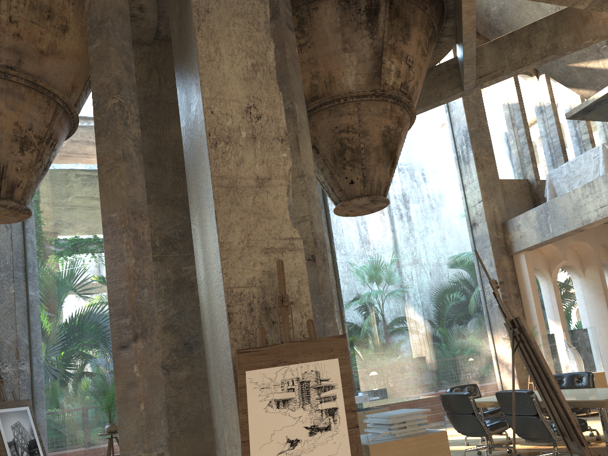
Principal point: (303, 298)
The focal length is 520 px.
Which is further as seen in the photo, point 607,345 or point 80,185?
point 80,185

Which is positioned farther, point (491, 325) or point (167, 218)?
point (491, 325)

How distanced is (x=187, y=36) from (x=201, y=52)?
1.40 ft

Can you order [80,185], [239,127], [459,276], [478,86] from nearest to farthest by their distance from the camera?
[239,127] < [478,86] < [80,185] < [459,276]

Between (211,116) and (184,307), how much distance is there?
3731 mm

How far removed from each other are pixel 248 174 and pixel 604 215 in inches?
296

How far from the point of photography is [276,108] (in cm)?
399

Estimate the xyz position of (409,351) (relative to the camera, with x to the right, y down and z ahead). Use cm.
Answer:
(1046, 519, 5147)

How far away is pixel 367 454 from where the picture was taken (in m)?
4.15

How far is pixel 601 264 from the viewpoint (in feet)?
37.7

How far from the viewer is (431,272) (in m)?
53.4

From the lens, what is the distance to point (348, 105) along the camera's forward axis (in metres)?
6.92

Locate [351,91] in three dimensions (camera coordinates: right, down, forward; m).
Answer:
(0.62, -2.72, 6.86)

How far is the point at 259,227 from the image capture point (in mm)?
3759

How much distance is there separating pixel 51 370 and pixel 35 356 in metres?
2.54

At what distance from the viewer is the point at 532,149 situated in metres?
11.8

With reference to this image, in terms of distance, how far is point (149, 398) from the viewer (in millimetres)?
4683

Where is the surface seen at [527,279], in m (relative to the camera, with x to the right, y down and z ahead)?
(4.62, -0.38, 10.79)

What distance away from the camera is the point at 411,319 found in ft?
163

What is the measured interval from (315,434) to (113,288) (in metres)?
2.75

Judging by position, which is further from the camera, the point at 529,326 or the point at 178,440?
the point at 529,326

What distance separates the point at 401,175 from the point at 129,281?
2047 inches

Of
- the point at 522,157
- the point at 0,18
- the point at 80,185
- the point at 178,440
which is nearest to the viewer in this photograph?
the point at 0,18
